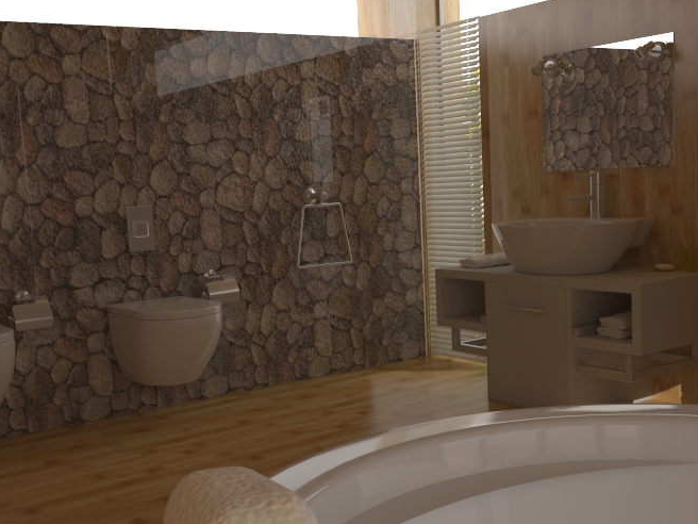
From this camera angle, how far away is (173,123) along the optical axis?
428 cm

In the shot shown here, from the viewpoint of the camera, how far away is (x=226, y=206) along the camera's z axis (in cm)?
446

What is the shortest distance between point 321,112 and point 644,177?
161 cm

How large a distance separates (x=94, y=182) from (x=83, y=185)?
0.16 ft

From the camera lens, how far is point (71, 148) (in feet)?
13.2

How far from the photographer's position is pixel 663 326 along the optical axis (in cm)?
355

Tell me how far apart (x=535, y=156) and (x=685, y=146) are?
2.63 feet

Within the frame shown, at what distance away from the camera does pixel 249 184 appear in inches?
178

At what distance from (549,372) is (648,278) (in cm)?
56

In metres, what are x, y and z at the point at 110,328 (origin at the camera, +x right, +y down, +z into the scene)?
(-1.05, 0.29, 4.12)

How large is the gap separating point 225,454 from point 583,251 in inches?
63.6

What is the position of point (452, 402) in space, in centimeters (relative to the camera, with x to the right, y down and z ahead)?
(46, 62, 418)

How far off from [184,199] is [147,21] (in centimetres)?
79

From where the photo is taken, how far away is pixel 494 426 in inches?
46.7

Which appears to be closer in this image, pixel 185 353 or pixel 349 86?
pixel 185 353

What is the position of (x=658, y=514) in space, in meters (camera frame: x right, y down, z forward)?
(0.39, 0.32, 1.19)

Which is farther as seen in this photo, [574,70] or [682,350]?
[574,70]

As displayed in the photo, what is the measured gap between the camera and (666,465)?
119 centimetres

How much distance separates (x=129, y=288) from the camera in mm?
4190

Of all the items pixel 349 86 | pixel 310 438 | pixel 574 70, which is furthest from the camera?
pixel 349 86

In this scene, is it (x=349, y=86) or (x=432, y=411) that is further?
(x=349, y=86)

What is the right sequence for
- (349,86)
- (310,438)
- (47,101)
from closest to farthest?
(310,438) < (47,101) < (349,86)

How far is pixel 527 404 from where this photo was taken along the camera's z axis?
13.0 feet
